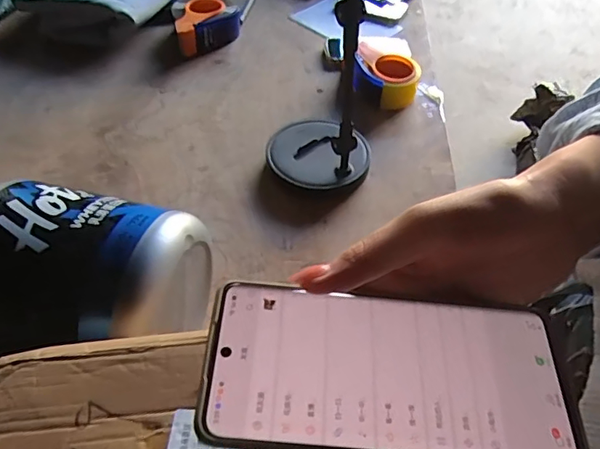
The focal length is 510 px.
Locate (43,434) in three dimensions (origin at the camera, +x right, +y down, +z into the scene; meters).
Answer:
(-0.177, 0.145, 0.345)

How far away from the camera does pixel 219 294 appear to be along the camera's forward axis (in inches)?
9.24

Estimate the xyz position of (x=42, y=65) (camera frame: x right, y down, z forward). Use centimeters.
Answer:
(-51.6, -31.8, 102.2)

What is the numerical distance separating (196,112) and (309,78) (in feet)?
0.77

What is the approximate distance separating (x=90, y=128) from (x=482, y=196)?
2.653 feet

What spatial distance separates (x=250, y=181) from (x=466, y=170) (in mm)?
1454

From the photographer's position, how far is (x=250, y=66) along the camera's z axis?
1.04 meters

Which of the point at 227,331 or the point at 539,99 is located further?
the point at 539,99

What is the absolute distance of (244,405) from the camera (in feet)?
0.67

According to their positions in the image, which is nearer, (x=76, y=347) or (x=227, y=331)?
(x=227, y=331)

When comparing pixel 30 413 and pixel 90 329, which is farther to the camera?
pixel 90 329

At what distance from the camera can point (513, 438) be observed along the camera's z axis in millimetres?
206

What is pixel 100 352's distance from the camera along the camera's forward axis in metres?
0.39

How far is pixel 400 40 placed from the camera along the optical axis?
108.5cm

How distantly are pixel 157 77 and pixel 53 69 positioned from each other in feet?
0.68

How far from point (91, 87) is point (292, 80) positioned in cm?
38.7

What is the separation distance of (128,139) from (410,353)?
0.75 meters

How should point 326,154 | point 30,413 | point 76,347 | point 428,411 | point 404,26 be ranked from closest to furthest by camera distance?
1. point 428,411
2. point 30,413
3. point 76,347
4. point 326,154
5. point 404,26

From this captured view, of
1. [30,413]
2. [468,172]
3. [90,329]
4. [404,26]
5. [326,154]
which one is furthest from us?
[468,172]

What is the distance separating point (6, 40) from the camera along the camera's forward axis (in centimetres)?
107.1

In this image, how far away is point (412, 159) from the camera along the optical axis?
2.809 feet

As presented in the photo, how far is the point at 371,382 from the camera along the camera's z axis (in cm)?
21.5

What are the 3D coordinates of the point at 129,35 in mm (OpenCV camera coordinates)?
(-351, -389, 1056)
